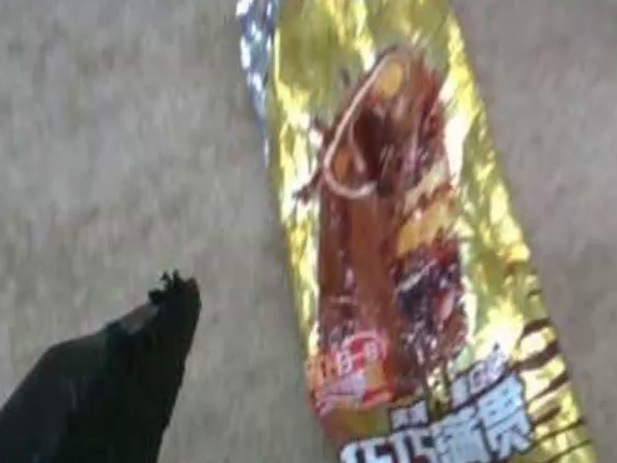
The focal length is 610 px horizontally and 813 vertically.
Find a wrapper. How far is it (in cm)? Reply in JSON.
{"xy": [411, 232], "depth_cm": 19.0}
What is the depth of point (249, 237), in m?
0.198
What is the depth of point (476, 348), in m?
0.177
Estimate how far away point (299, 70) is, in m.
0.211
